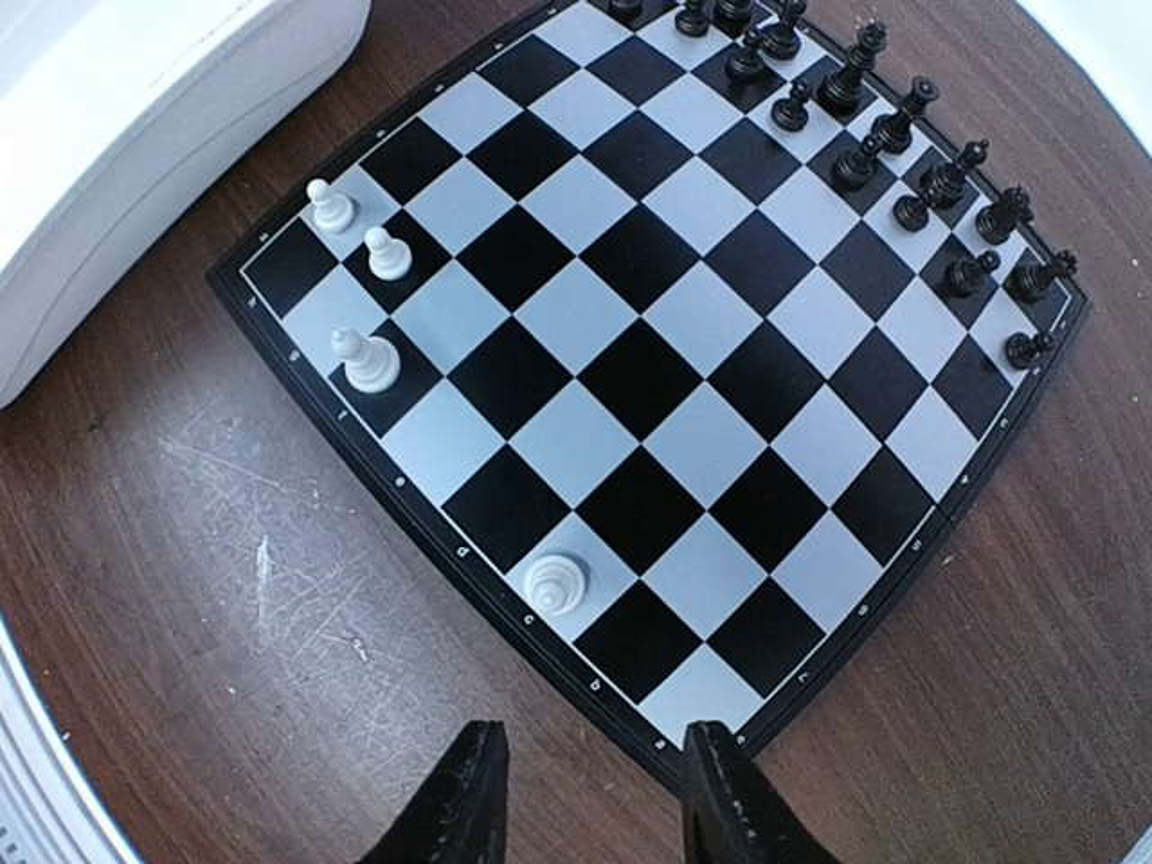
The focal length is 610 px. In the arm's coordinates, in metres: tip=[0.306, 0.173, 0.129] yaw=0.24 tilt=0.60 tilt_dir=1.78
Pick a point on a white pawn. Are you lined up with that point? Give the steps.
White pawn: at (369, 359)
Going straight down, the gripper lands at: (587, 649)
Gap right in the image ≈ -0.070 m
Gap up in the image ≈ 0.095 m
Image right, in the arm's axes = (cos(yaw), sin(yaw)) = (cos(0.24), sin(0.24)) = (0.971, 0.238)
Image up, in the arm's axes = (-sin(yaw), cos(yaw)) = (-0.238, 0.971)
Move = gap right × image right + gap up × image up = -0.070 × (0.971, 0.238) + 0.095 × (-0.238, 0.971) = (-0.091, 0.076) m
New position = tip + move = (0.306, 0.173) + (-0.091, 0.076) = (0.215, 0.249) m
Length of the move = √((-0.091)² + 0.076²) = 0.119 m
Lined up (within 0.02 m)? 0.119 ≥ 0.02, so no
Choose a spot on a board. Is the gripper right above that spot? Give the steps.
Board: at (693, 377)
Going straight down, the gripper lands at: (587, 649)
Gap right in the image ≈ 0.038 m
Gap up in the image ≈ 0.092 m
Image right, in the arm's axes = (cos(yaw), sin(yaw)) = (cos(0.24), sin(0.24)) = (0.971, 0.238)
Image up, in the arm's axes = (-sin(yaw), cos(yaw)) = (-0.238, 0.971)
Move = gap right × image right + gap up × image up = 0.038 × (0.971, 0.238) + 0.092 × (-0.238, 0.971) = (0.015, 0.098) m
New position = tip + move = (0.306, 0.173) + (0.015, 0.098) = (0.321, 0.271) m
Length of the move = √(0.015² + 0.098²) = 0.099 m
Lined up (within 0.02 m)? 0.099 ≥ 0.02, so no
